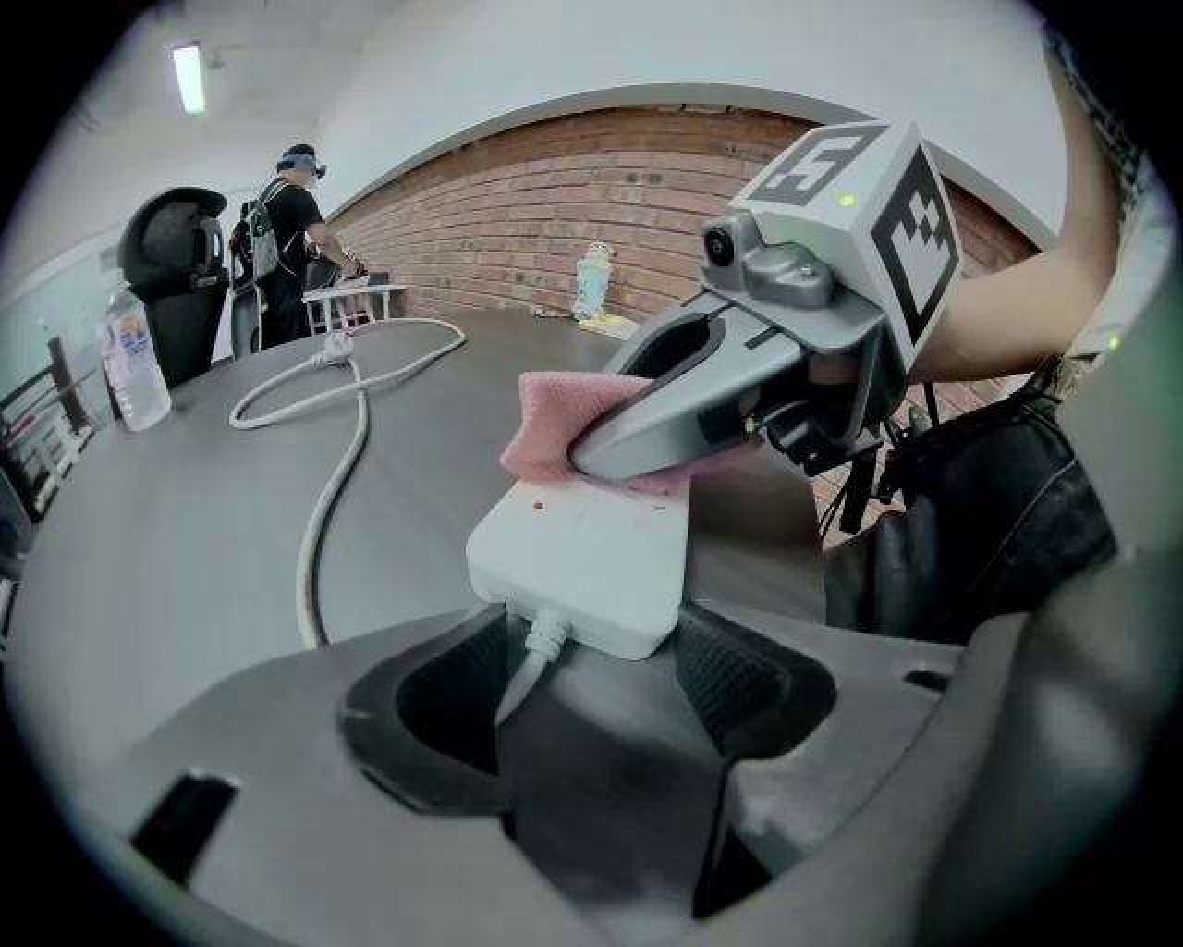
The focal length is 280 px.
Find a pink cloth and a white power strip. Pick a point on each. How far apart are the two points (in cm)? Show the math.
Pink cloth: pixel (561, 402), depth ≈ 11.1 cm
White power strip: pixel (573, 550), depth ≈ 10.5 cm
Offset in the image plane ≈ 5.9 cm
Depth offset = 11.1 - 10.5 = 0.6 cm
Distance = √(offset in the image plane² + depth offset²) = √(5.9² + 0.6²) = 5.9 cm
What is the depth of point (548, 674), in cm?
9.2
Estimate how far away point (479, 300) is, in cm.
108.2
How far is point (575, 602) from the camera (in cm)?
9.0
